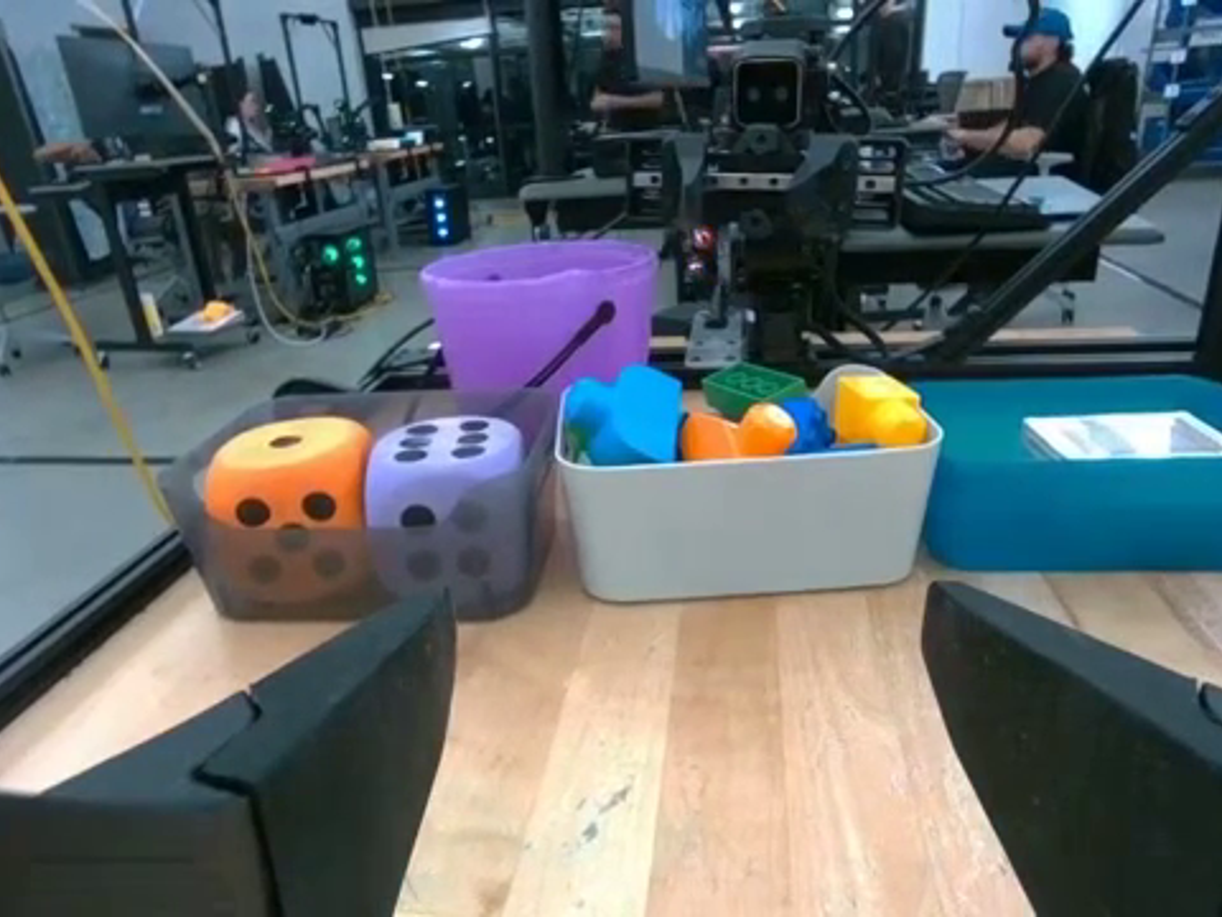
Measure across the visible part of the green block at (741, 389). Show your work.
Physical span ≈ 5.0 cm
Endpoints: (708, 402), (784, 374)
Span in the image = √((784 - 708)² + (402 - 374)²) = 81 px
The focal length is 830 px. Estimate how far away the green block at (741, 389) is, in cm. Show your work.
Depth = focal length · physical span / span in the image = 830 · 5.0 / 81 = 51.2 cm
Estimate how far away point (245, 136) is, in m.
4.140
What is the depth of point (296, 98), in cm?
430.4
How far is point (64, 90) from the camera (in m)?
4.049
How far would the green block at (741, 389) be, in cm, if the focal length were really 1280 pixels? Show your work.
Depth = focal length · physical span / span in the image = 1280 · 5.0 / 81 = 79.0 cm
